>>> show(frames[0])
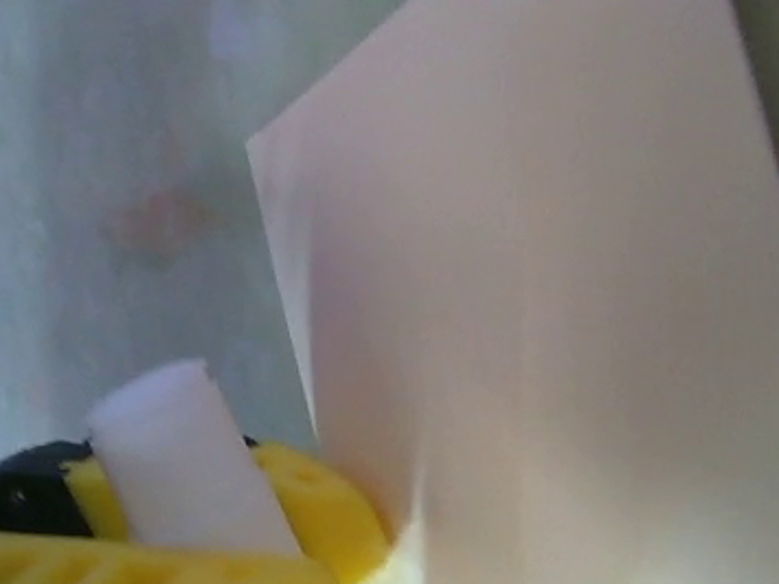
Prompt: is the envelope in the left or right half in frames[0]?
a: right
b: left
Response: a

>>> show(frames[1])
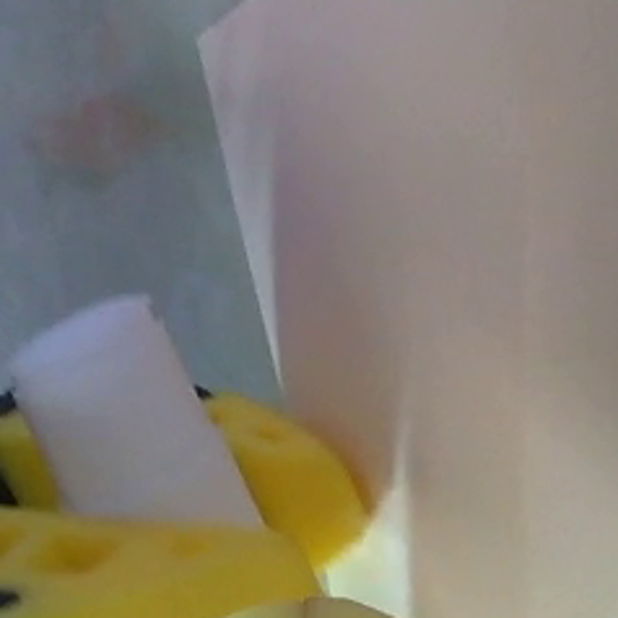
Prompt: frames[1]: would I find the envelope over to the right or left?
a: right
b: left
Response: a

